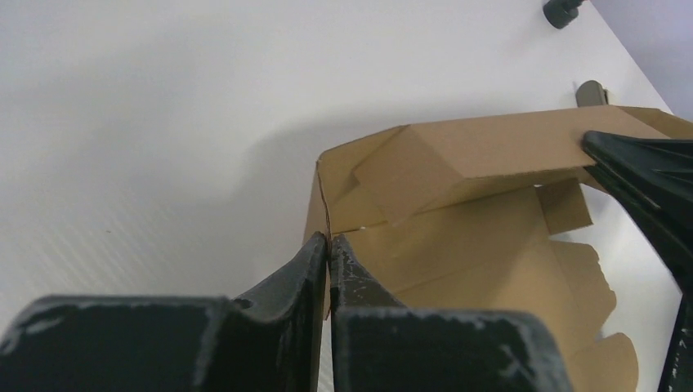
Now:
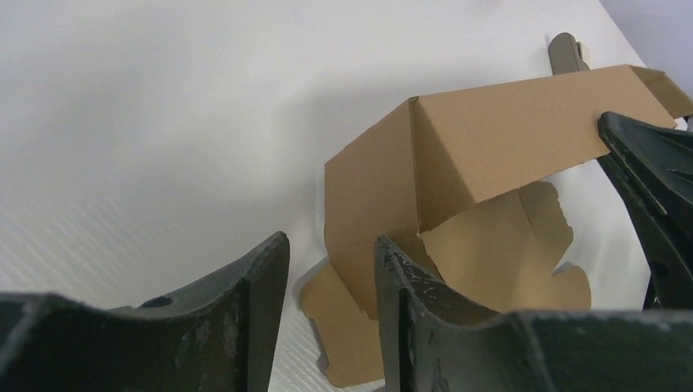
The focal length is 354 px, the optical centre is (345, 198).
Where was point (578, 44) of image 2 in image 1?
[605, 91]
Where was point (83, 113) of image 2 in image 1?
[177, 136]
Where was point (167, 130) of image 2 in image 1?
[241, 153]
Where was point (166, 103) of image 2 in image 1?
[242, 130]
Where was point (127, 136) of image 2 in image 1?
[210, 157]
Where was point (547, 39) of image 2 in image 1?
[575, 85]
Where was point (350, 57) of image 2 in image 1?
[396, 96]
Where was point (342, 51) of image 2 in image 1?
[389, 91]
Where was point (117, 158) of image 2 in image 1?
[201, 175]
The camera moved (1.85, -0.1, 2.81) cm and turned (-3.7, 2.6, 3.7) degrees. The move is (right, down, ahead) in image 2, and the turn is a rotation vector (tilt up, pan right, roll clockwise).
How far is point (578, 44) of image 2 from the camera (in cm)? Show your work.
In image 1: (605, 91)
Lens distortion: small
With the camera's turn undone = (605, 91) rotated by (3.7, -2.6, -3.7) degrees = (579, 53)
Shift in y = 53 - 44 = 9 px, too small to triangulate
Depth by eye ~ 39.2 cm
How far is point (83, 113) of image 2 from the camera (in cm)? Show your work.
In image 1: (177, 136)
Lens distortion: small
With the camera's turn undone = (177, 136) rotated by (3.7, -2.6, -3.7) degrees = (150, 122)
Shift in x = 150 - 83 = 67 px
Pixels from centre = 150 - 345 = -195 px
Depth = (focal length * move right - pixels from centre * move ahead) / shift = (354 * 1.85 - (-195) * 2.81) / 67 = (654.9 - (-547.95)) / 67 = 1202.85 / 67 = 18.0 cm
